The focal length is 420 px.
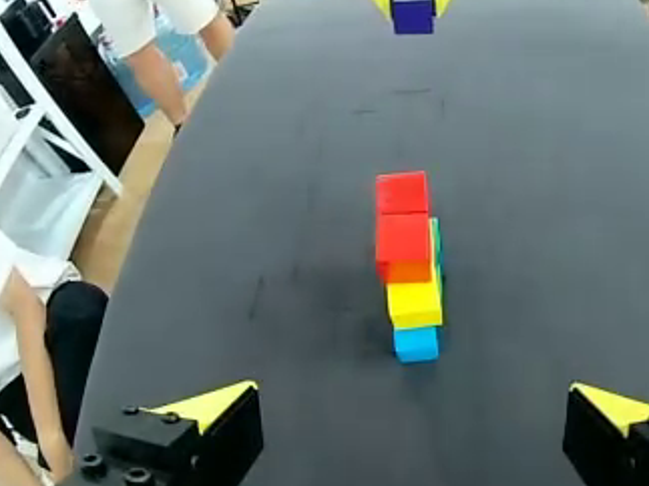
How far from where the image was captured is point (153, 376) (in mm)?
364

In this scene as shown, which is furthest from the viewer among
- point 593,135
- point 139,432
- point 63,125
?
point 63,125

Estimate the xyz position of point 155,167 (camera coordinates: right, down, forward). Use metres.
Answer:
(-0.770, -0.327, 1.781)

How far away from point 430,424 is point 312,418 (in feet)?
0.30

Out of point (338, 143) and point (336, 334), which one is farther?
point (338, 143)

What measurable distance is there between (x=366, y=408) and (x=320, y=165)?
9.79 inches

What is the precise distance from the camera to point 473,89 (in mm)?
444

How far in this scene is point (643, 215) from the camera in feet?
1.01

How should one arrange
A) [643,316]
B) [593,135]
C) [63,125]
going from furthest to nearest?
1. [63,125]
2. [593,135]
3. [643,316]

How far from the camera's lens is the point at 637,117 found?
0.36 m

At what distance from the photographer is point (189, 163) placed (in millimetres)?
498

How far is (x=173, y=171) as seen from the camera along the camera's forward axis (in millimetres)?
500

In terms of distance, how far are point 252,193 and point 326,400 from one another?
0.23m

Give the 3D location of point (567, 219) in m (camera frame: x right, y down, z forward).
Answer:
(0.215, -0.021, 0.331)

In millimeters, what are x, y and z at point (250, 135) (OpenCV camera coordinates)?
(-92, -127, 494)

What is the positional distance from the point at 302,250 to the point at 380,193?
15.1cm

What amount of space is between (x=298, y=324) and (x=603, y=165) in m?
0.33

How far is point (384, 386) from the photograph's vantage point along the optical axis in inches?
12.09

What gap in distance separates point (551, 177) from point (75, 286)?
0.72m

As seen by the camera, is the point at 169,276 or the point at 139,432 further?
the point at 169,276

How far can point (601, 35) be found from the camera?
448 mm

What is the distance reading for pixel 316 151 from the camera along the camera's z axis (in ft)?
1.48

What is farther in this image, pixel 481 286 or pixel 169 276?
pixel 169 276
